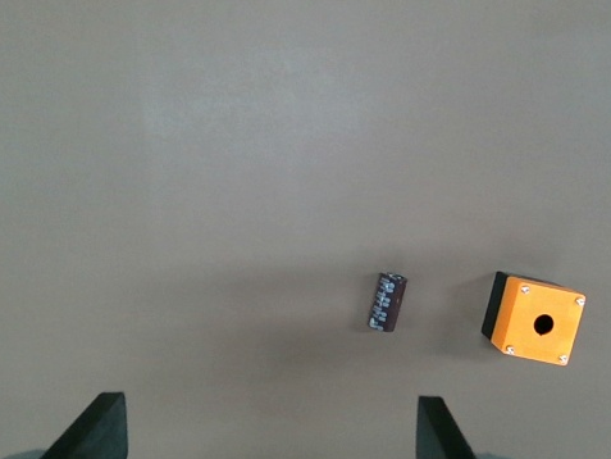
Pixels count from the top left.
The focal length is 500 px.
<question>How much lateral travel brings the tool tip in line with the orange block seen at (532,316)? I need it in cm. Just the number. Count left as positive.</question>
<answer>-24.2</answer>
<question>Please estimate how far the orange block seen at (532,316) lies ahead of the gripper tips along its pointing axis. I need it in cm. Just the number.</question>
<answer>33.3</answer>
